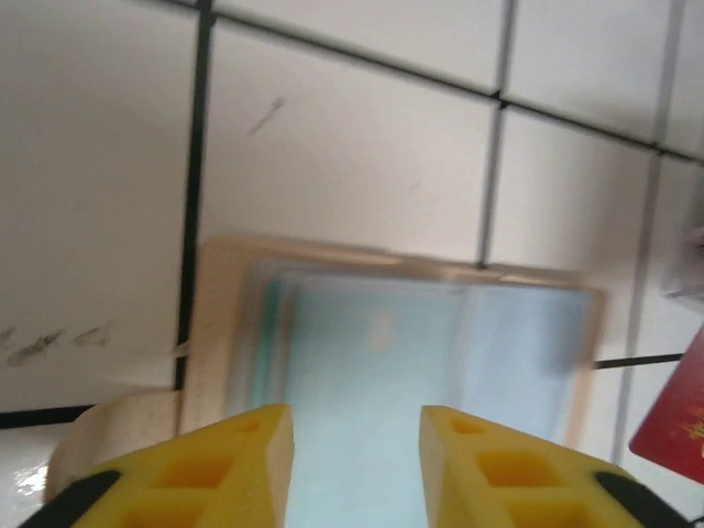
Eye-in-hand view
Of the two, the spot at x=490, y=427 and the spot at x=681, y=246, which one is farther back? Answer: The spot at x=681, y=246
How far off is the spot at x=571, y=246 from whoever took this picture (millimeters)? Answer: 176 millimeters
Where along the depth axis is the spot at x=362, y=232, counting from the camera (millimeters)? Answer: 132 millimeters
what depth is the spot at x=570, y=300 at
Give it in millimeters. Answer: 172 millimeters
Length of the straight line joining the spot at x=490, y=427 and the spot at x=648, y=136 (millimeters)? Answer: 180 millimeters
